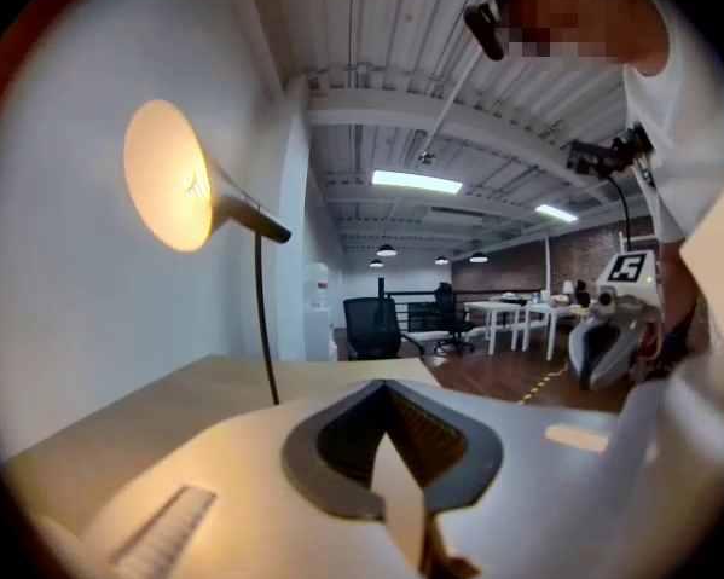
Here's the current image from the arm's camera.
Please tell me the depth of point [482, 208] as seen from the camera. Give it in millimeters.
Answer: 3064
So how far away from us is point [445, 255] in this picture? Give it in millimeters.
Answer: 4376
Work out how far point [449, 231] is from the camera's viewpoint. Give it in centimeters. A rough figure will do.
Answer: 420
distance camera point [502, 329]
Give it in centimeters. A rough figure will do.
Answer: 333
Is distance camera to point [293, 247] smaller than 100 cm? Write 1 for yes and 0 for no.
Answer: 0
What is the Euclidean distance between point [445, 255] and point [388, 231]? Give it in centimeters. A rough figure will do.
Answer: 159
